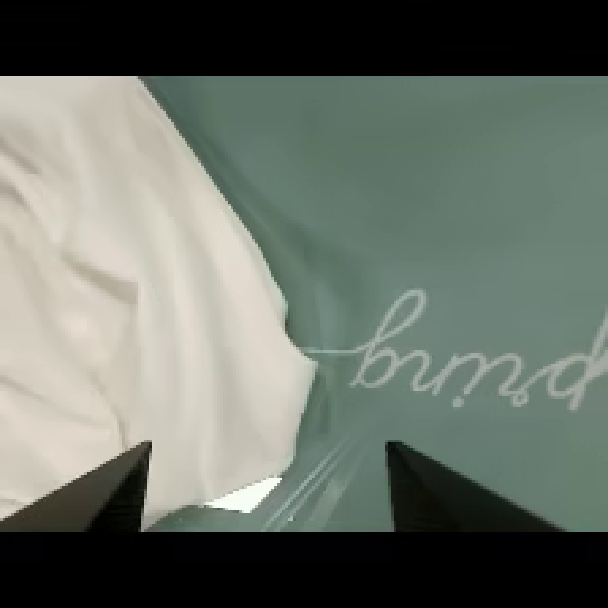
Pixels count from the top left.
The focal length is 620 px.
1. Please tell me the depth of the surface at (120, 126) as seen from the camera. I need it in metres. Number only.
0.256
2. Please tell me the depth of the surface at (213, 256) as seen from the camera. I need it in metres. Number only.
0.252
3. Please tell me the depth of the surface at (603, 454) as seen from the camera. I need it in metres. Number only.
0.204
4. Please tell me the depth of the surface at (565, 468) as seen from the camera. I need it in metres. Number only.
0.211
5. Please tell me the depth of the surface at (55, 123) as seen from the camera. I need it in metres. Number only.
0.267
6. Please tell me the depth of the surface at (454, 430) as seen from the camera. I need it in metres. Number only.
0.227
